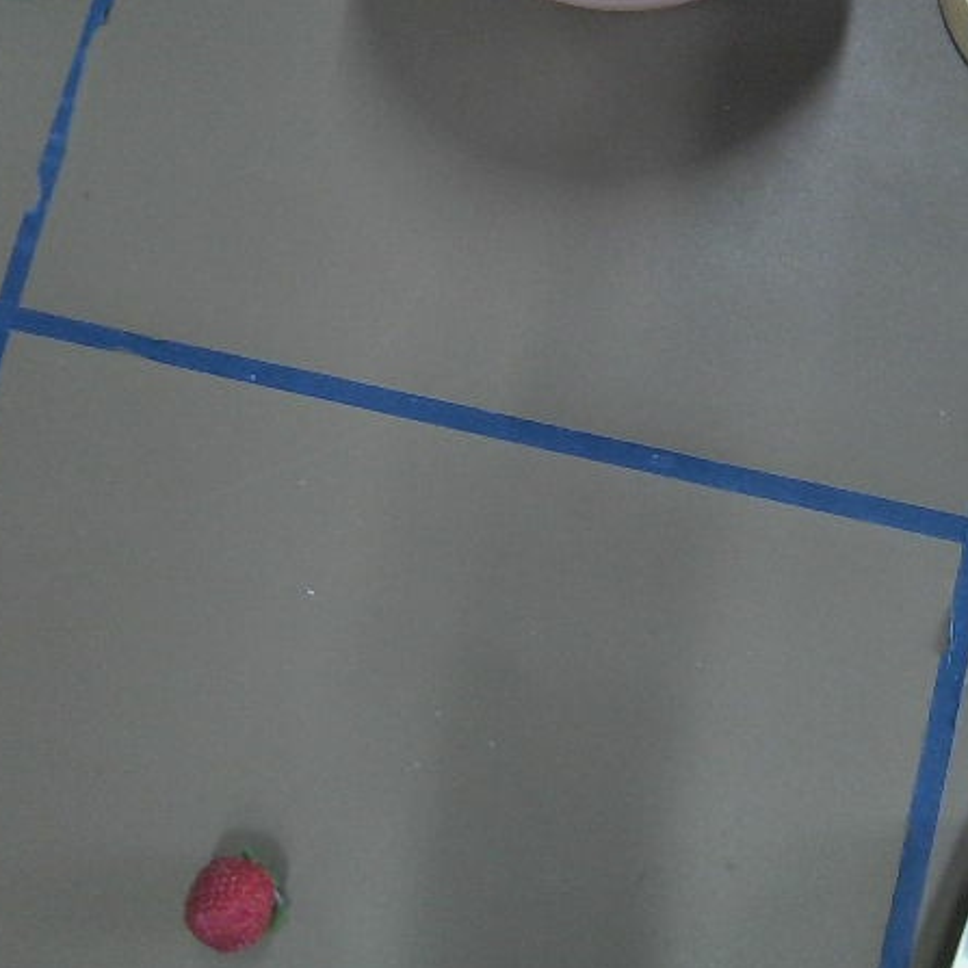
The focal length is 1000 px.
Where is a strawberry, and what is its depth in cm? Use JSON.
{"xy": [232, 899], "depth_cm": 35.2}
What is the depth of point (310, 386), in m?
0.40
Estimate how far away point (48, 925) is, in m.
0.38
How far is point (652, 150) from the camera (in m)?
0.40
